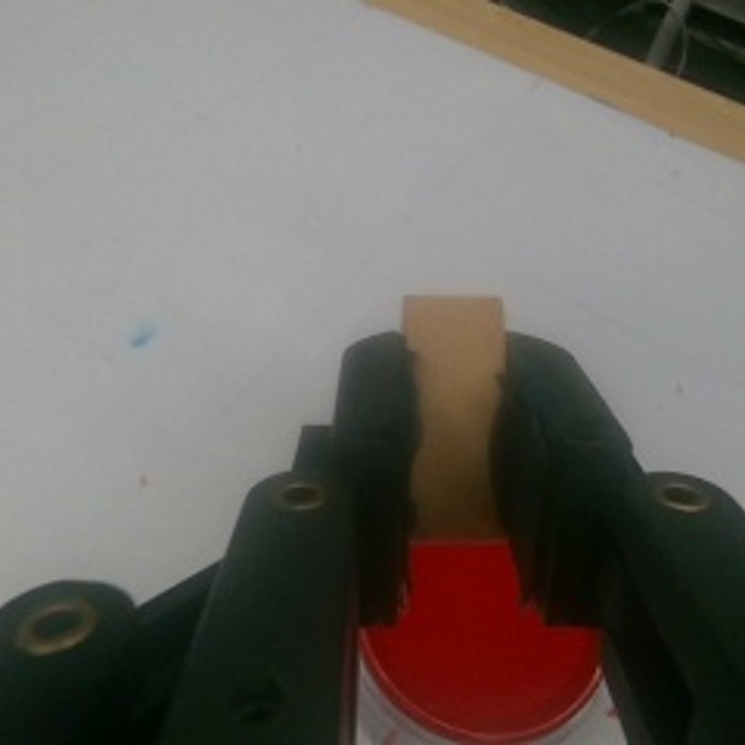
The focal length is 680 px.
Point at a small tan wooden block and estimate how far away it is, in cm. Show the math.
Position in the image: (454, 330)
Edges: (454, 299), (454, 538)
Span in pixels = 538 - 299 = 239 px
Actual span ≈ 3.5 cm
Distance = focal length · actual span / span in pixels = 680 · 3.5 / 239 = 10.0 cm
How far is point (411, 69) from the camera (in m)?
0.38
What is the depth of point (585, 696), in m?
0.18
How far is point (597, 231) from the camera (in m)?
0.32
